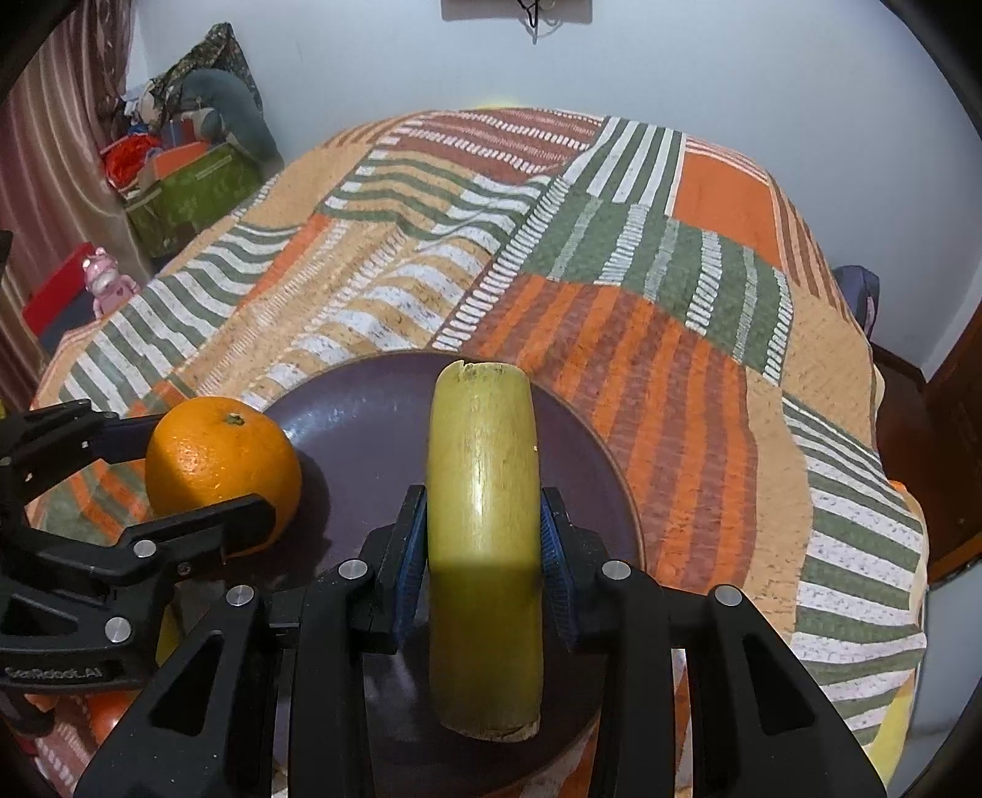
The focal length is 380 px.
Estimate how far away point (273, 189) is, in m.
0.33
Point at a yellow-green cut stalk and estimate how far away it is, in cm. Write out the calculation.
Location: (482, 464)
Opposite edges: (428, 552), (540, 550)
Apparent size = √((540 - 428)² + (552 - 550)²) = 112 px
Physical size ≈ 3.1 cm
Depth = focal length × physical size / apparent size = 380 × 3.1 / 112 = 10.5 cm
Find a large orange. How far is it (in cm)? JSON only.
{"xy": [213, 450], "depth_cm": 10.9}
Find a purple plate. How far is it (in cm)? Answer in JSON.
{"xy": [356, 422], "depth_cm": 16.8}
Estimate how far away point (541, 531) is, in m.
0.10
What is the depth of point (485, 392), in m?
0.11
